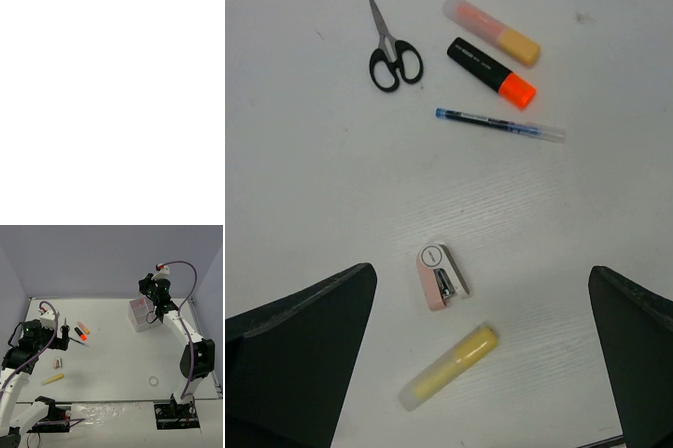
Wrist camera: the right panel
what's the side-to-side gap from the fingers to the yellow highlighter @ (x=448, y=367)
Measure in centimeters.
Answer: 4.3 cm to the left.
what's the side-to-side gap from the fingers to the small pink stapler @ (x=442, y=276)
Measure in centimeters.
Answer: 4.9 cm to the left.
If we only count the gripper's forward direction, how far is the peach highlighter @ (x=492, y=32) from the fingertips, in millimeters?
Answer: 329 mm.
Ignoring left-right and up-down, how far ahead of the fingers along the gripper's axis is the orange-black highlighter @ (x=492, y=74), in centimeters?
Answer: 28.9 cm along the approach axis.
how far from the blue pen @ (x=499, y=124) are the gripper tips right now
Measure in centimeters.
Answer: About 27.3 cm straight-line.
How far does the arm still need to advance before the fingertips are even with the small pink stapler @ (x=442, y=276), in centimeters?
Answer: Around 11.5 cm forward.
